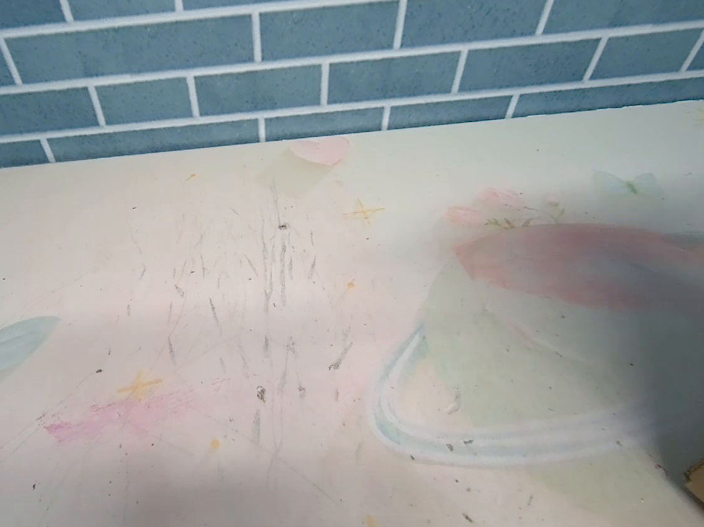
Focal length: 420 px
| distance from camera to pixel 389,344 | 24.2 cm |
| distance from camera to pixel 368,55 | 42.5 cm |
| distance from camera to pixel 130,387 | 20.3 cm |
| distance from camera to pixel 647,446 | 21.4 cm |
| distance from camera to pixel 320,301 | 26.2 cm |
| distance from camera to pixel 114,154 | 41.0 cm |
